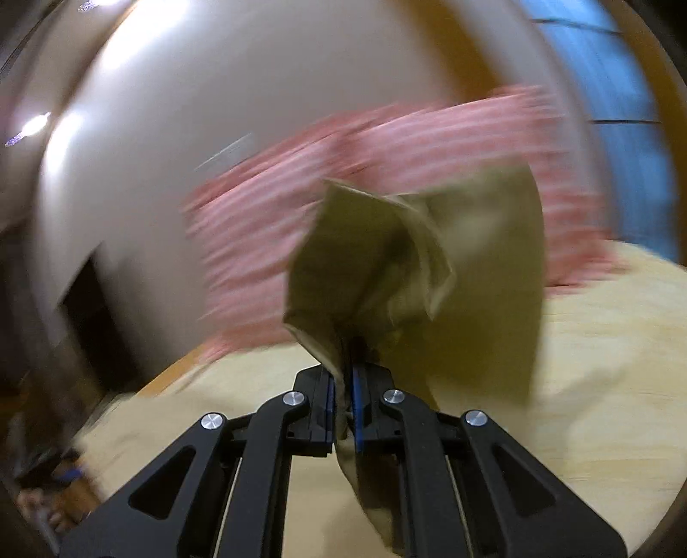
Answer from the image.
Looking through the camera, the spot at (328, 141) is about 52.4cm away.
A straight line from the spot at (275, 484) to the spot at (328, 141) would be 59.3cm long.
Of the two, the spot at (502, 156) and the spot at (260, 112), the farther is the spot at (260, 112).
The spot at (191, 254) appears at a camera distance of 76.3cm.
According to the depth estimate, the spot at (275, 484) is 4.4cm from the camera.
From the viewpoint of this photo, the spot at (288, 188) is 53.8cm away.
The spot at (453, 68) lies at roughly 43.4cm from the camera.
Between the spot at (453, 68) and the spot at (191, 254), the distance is 92.4cm.
